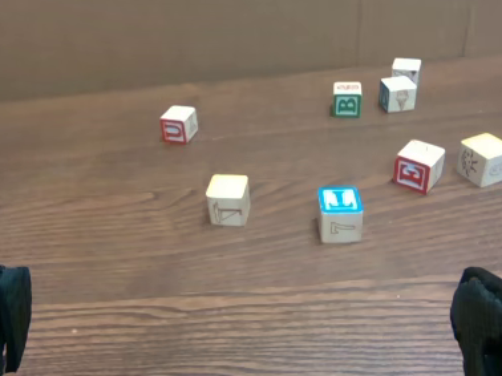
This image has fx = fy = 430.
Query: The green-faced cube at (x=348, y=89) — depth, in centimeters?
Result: 47.6 cm.
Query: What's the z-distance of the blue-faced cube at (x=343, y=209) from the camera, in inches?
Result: 12.3 in.
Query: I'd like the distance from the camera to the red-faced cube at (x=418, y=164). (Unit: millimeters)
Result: 351 mm.
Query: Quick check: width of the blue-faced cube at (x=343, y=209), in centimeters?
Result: 2.9 cm.
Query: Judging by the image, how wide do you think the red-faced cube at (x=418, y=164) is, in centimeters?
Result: 3.7 cm.
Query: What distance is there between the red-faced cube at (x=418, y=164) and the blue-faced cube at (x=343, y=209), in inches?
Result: 3.5 in.
